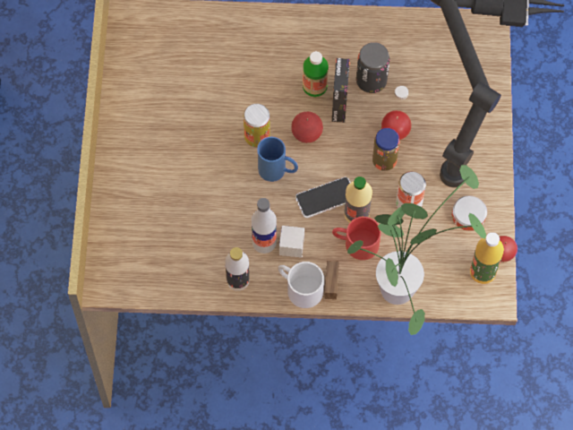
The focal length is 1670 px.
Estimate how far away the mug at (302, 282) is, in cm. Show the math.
Actual size ~ 10.9 cm
Opposite edges: (299, 263), (306, 307)
Size in pixels = sqrt((306 - 299)**2 + (307 - 263)**2) = 45 px
Distance = focal length * actual size / size in pixels = 1670 * 10.9 / 45 = 404.5 cm
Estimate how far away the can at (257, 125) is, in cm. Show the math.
Actual size ~ 6.3 cm
Opposite edges: (243, 125), (269, 125)
Size in pixels = 269 - 243 = 26 px
Distance = focal length * actual size / size in pixels = 1670 * 6.3 / 26 = 404.7 cm
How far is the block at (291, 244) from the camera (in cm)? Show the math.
Actual size ~ 7.1 cm
Opposite edges: (290, 255), (293, 226)
Size in pixels = sqrt((293 - 290)**2 + (255 - 226)**2) = 29 px
Distance = focal length * actual size / size in pixels = 1670 * 7.1 / 29 = 408.9 cm
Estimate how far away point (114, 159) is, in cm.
426.6
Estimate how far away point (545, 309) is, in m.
4.932
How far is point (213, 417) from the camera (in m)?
4.792
